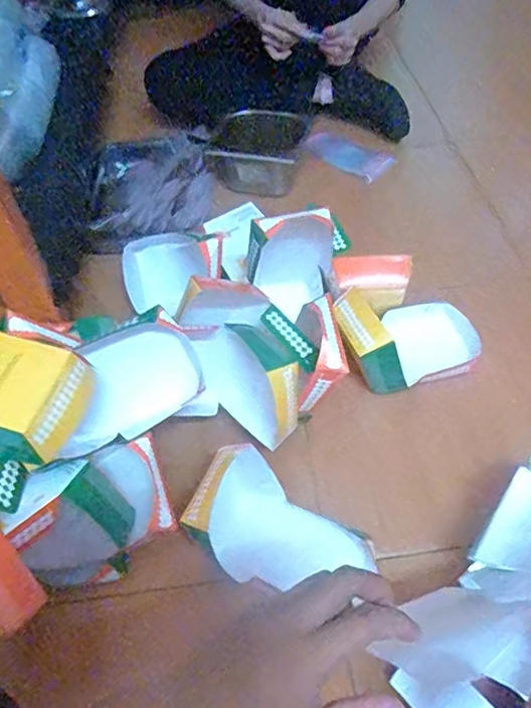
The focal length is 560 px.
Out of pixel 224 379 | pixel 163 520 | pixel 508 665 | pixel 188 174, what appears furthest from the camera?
pixel 188 174

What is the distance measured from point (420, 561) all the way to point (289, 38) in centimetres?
95.8

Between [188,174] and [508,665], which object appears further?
[188,174]

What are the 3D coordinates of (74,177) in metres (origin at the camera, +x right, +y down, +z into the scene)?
(-0.334, -0.310, 0.990)

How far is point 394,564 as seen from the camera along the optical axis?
24.71 inches

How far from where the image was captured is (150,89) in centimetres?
121.4

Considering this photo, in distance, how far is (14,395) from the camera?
0.51 meters

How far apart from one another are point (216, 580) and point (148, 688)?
0.412 feet

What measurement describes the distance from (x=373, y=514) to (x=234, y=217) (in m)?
0.49

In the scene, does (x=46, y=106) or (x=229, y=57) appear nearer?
(x=46, y=106)

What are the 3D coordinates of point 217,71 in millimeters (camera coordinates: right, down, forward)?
(-104, -611, 1223)

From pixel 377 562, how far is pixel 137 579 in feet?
0.88

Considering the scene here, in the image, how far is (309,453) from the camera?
74.2 centimetres

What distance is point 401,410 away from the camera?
752mm

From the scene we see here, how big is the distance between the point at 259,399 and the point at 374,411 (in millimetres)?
162

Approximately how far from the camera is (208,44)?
1263 millimetres

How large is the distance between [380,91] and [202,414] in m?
0.82

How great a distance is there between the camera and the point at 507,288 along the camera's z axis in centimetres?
95.2

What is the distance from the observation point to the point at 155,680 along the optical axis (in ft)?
1.83

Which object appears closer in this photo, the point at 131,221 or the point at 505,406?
the point at 505,406

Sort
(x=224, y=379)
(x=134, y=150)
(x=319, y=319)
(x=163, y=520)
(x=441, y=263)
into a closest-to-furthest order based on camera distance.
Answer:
(x=163, y=520) → (x=319, y=319) → (x=224, y=379) → (x=441, y=263) → (x=134, y=150)

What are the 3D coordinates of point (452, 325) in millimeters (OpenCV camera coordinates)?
(272, -42, 824)

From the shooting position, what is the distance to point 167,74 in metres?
1.22
